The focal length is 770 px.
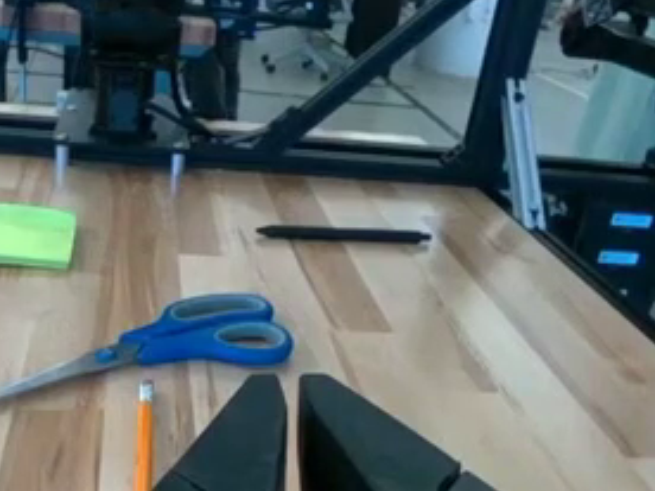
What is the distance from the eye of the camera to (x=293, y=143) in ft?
2.548

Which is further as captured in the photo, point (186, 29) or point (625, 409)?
point (186, 29)

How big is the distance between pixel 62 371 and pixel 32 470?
2.88 inches

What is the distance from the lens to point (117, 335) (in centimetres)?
43.4

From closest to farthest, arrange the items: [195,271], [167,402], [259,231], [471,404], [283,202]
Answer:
[167,402]
[471,404]
[195,271]
[259,231]
[283,202]

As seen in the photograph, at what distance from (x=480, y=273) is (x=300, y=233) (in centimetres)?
14.2

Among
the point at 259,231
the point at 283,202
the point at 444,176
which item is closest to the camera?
the point at 259,231

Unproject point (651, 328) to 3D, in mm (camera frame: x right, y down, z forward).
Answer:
(222, 58, 559)

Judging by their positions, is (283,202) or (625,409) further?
(283,202)

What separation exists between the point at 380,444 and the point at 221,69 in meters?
0.663

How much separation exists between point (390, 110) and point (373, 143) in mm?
3851

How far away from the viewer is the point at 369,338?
48.1 centimetres

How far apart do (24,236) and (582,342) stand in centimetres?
38.3

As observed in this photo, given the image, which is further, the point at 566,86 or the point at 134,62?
the point at 566,86

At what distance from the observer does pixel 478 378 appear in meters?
0.460

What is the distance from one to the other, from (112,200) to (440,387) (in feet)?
1.077

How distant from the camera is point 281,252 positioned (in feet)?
1.912

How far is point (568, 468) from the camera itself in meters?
0.393

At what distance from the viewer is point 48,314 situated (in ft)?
1.455

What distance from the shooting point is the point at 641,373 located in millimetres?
497

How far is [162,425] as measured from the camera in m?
0.367

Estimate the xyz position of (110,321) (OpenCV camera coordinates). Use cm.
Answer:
(-13.0, 4.5, 44.7)

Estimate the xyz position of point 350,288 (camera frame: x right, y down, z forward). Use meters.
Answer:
(0.014, 0.030, 0.543)
